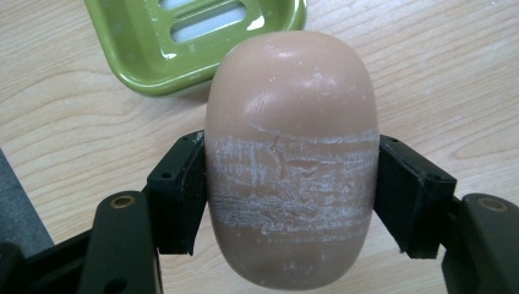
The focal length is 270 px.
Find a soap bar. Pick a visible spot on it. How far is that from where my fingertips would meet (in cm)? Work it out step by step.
Where the fingertips would meet: pixel (282, 164), depth ≈ 11.4 cm
Soap bar: pixel (293, 126), depth ≈ 7.6 cm
Ahead = object depth − fingertip depth = 7.6 − 11.4 = -3.8 cm
Right of the fingertips ≈ 0.0 cm
Down from the fingertips ≈ -1.3 cm
Distance = √(ahead² + right² + down²) = √((-3.8)² + 0.0² + (-1.3)²) = 4.0 cm
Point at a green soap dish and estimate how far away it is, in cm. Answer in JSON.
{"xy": [168, 39], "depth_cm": 14.0}
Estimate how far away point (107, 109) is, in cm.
16.1
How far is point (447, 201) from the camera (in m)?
0.070
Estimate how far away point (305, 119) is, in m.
0.076
